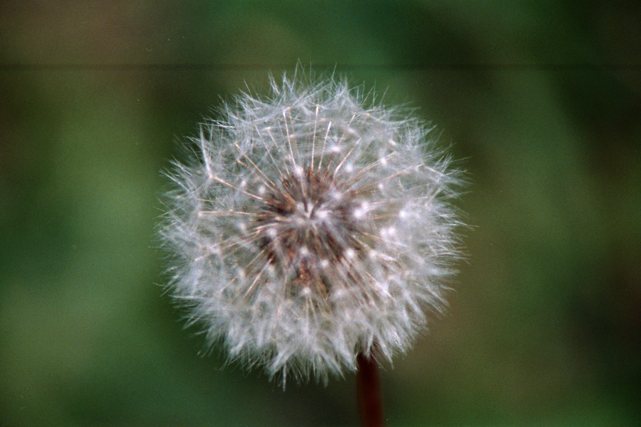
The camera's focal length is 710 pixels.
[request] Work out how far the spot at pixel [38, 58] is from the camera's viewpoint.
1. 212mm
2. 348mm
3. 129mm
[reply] 3
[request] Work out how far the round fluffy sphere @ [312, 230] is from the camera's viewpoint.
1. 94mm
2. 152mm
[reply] 1
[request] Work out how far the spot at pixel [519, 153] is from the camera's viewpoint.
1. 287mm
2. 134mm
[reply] 2
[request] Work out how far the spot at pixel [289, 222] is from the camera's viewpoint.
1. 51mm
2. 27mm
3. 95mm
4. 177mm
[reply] 3
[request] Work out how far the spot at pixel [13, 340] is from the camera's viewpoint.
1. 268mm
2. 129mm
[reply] 2
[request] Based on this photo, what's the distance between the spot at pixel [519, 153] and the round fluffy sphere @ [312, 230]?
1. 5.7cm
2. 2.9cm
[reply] 1
